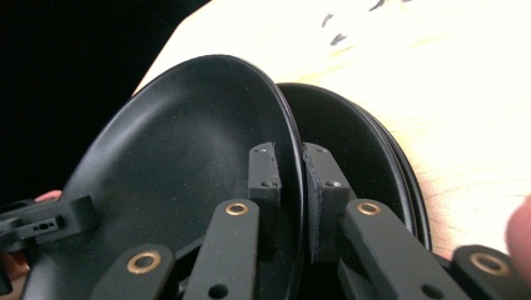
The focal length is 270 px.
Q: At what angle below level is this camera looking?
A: 39 deg
